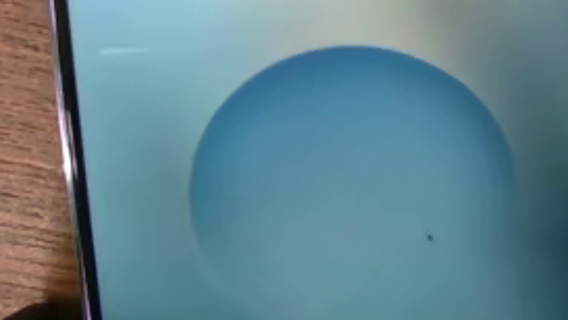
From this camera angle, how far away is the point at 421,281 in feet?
0.312

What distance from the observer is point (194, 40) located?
3.34 inches

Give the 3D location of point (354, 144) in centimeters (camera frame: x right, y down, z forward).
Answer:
(0.9, -0.2, 8.8)

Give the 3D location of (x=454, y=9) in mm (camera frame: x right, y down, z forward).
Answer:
(21, -19, 80)

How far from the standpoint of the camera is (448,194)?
9.0 cm

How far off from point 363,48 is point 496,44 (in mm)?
17

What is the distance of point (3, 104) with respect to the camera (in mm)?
95

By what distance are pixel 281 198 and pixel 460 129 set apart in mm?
25

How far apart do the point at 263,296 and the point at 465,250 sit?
29 mm

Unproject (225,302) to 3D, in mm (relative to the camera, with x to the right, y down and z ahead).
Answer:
(-8, 19, 97)

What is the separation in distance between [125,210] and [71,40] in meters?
0.023

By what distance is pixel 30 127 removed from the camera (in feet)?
0.313

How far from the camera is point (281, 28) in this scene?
0.273 feet

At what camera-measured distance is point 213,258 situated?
0.095 metres

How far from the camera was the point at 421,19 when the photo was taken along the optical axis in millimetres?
81

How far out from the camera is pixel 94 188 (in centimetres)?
9.5
